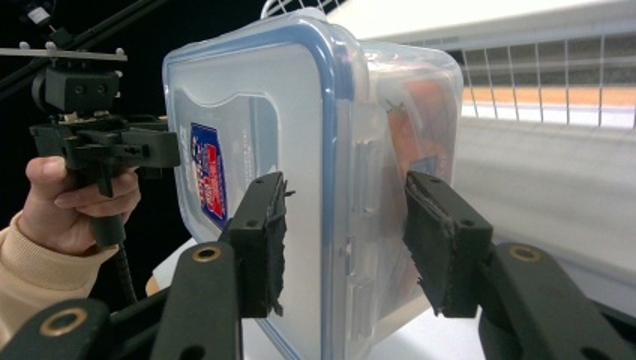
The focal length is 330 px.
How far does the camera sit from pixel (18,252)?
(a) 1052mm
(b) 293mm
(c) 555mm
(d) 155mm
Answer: b
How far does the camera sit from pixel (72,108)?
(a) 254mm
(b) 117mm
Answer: a
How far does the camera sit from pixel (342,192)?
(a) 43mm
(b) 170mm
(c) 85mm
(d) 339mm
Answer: c
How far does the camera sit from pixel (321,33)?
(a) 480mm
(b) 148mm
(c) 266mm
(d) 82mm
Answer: d
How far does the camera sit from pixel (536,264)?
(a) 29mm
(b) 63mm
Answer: b
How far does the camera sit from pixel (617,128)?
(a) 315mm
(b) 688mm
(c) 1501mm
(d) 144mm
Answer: a
